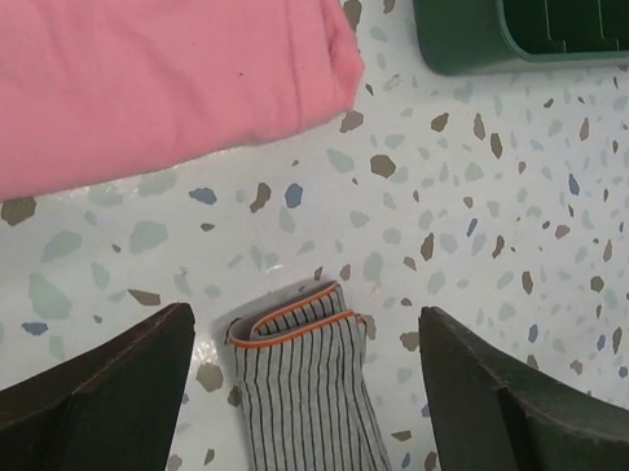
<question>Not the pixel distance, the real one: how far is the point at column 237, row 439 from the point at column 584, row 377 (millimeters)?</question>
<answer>338</answer>
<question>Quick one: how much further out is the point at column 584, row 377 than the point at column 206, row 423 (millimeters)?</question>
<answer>164</answer>
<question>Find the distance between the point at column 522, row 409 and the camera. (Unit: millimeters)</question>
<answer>74</answer>
